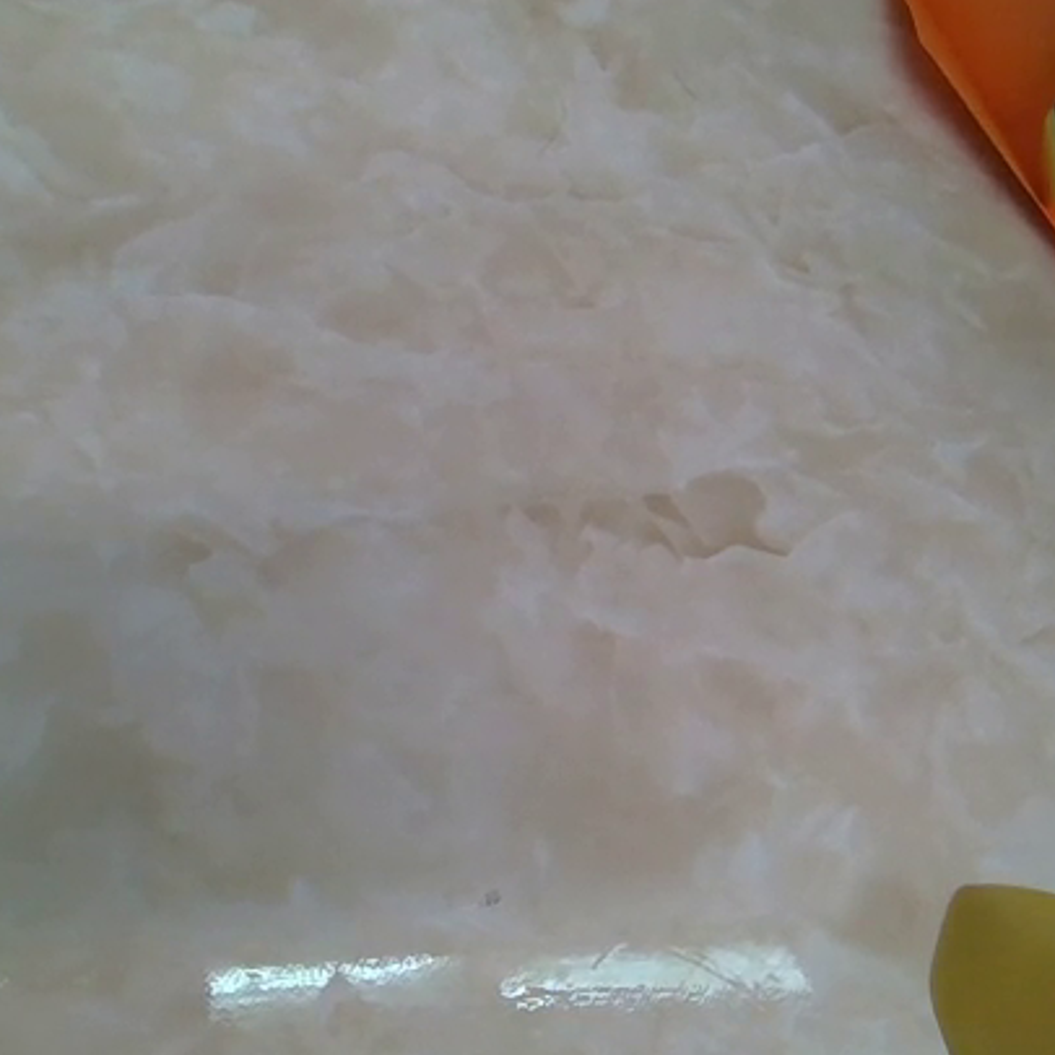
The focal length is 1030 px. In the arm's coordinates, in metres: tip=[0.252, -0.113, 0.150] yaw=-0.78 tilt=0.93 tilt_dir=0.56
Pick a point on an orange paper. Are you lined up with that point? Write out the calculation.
Orange paper: at (1014, 1)
Spot straight below the gripper: (228, 985)
Offset right in the picture ~ 0.246 m
Offset up in the picture ~ 0.331 m
Picture right, in the arm's axes = (cos(yaw), sin(yaw)) = (cos(-0.78), sin(-0.78)) = (0.711, -0.703)
Picture up, in the arm's axes = (-sin(yaw), cos(yaw)) = (0.703, 0.711)
Move = offset right * picture right + offset up * picture up = 0.246 * (0.711, -0.703) + 0.331 * (0.703, 0.711) = (0.408, 0.062) m
New position = tip + move = (0.252, -0.113) + (0.408, 0.062) = (0.660, -0.051) m
Distance to move = sqrt(0.408**2 + 0.062**2) = 0.413 m
Lined up (within 0.02 m)? 0.413 >= 0.02, so no
